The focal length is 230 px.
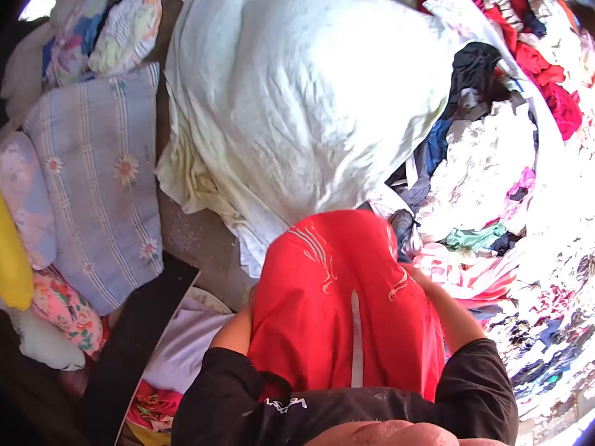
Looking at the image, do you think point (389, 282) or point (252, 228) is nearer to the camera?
point (389, 282)

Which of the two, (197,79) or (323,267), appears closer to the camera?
(323,267)

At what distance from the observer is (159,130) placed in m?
1.06

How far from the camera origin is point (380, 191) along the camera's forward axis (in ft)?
2.78

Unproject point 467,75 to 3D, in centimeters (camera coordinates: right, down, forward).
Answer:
(58.5, -50.7, 49.6)

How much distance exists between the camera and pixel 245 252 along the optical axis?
4.060 feet

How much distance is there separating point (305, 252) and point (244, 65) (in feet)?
2.35

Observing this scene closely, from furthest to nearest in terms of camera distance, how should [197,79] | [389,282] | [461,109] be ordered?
[197,79] > [461,109] > [389,282]

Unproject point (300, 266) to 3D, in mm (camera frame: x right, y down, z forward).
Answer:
(7, 122, 638)

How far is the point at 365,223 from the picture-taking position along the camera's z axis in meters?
0.65

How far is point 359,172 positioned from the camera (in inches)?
33.14

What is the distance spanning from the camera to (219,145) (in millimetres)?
979

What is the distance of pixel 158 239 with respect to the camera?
1348 mm

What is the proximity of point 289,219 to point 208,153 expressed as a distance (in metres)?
0.51

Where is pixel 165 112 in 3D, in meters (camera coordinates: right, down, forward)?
(-0.736, -0.593, 0.991)

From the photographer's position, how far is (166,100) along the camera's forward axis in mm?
958

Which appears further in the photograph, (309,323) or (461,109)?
(461,109)

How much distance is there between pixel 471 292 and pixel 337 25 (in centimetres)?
128.7

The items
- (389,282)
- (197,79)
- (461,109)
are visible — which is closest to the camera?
(389,282)

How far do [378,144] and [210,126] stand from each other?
74.9 cm

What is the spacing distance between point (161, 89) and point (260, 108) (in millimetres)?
687

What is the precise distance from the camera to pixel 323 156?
0.89 metres

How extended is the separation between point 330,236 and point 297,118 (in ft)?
1.50
